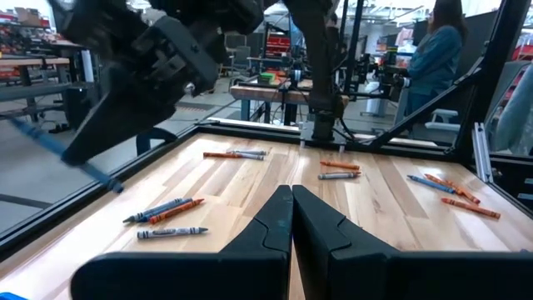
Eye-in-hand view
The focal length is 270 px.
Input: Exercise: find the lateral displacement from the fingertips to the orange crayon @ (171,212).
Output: left: 16 cm
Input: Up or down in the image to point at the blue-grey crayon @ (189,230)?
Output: down
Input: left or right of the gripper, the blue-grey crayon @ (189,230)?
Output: left
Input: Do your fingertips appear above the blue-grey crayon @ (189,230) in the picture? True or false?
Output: true
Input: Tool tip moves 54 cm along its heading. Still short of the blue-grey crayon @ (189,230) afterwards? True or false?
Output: false
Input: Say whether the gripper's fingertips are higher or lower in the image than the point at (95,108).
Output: lower
